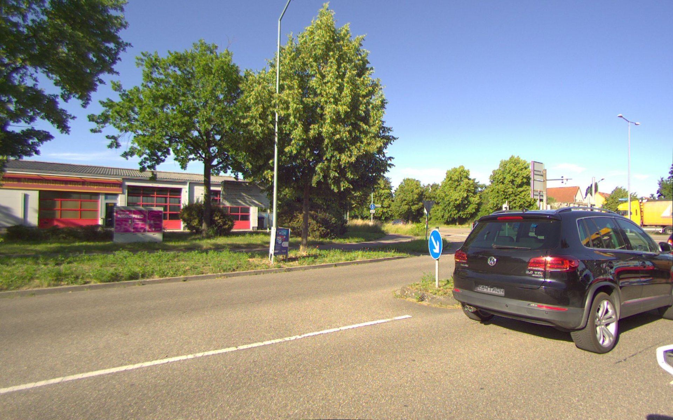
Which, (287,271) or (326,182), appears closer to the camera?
(287,271)

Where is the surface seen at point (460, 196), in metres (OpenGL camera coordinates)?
(23.57, 3.06, -67.21)

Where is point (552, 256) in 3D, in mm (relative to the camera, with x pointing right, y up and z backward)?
(2372, -474, -3839)

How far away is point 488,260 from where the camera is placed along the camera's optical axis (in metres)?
4.39

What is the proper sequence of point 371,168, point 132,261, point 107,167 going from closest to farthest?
point 132,261 < point 371,168 < point 107,167

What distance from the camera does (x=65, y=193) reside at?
991 inches

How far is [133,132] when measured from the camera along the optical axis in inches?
649

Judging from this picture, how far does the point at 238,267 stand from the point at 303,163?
5233mm

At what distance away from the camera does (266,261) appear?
37.7ft

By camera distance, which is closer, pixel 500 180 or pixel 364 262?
pixel 364 262

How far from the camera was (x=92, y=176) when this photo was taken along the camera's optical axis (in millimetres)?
25727

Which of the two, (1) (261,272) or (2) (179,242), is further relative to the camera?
(2) (179,242)

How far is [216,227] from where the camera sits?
19.8m

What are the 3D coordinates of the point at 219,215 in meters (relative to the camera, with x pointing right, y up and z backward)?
(-6.90, -0.18, -19.89)

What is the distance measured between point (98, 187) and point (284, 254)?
2163 centimetres

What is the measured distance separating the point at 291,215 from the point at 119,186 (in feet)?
48.4

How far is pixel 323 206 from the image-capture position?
23544mm

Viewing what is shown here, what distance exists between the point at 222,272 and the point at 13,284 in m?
4.41

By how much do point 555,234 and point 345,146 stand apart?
8.66 metres

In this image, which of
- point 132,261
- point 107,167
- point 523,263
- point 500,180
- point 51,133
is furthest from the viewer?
point 500,180

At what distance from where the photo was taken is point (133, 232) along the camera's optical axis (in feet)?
53.2

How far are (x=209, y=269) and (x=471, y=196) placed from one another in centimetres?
6491

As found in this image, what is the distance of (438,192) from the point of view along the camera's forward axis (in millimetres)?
71058
